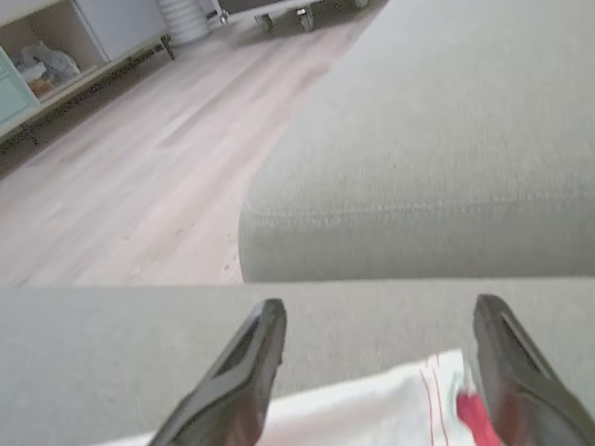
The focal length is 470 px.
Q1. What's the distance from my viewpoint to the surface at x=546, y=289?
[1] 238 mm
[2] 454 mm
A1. [1] 238 mm

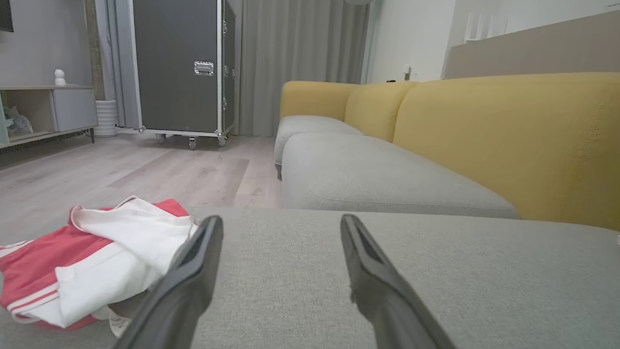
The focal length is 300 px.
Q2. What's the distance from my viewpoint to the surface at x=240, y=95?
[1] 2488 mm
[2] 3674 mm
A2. [2] 3674 mm

